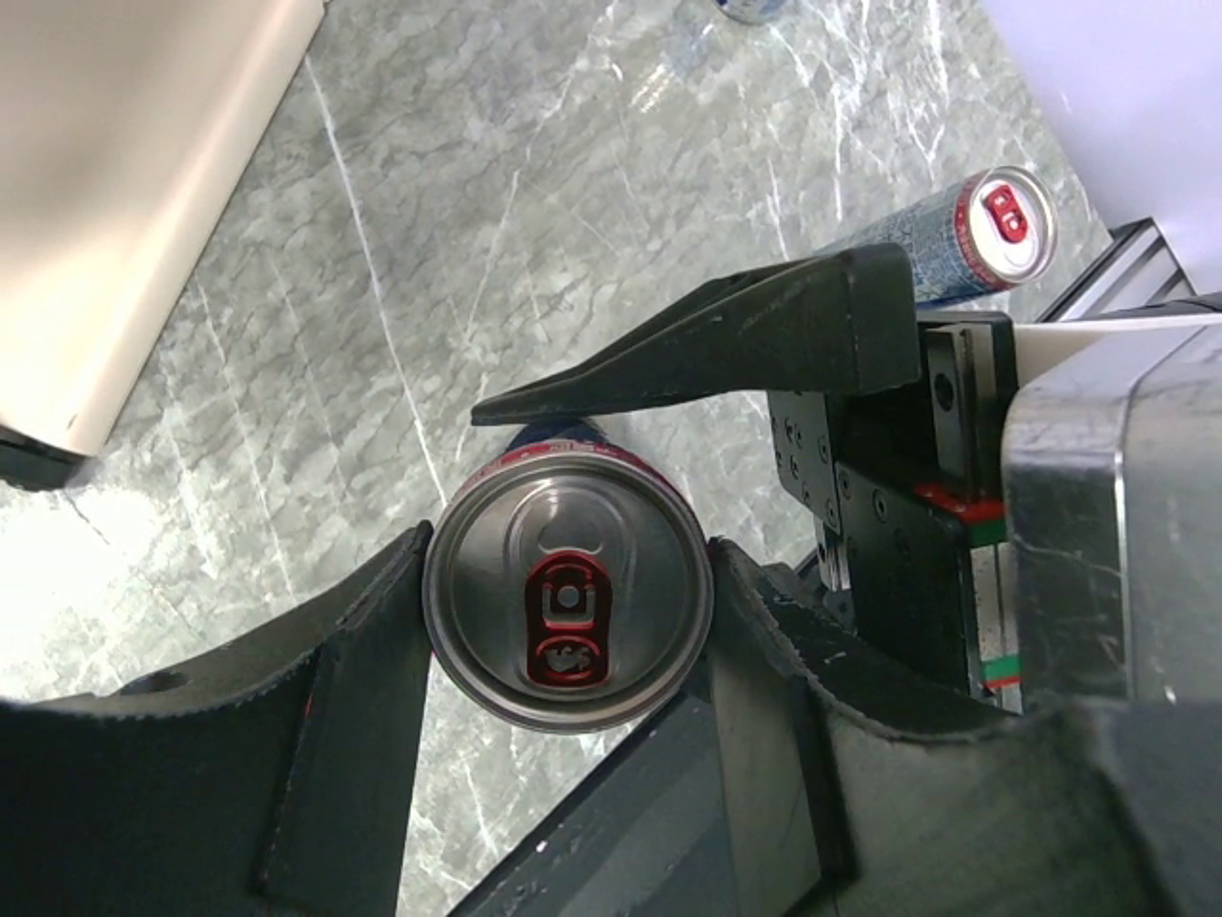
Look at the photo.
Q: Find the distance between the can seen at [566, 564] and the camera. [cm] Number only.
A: 12.9
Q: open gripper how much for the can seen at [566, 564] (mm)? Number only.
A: 51
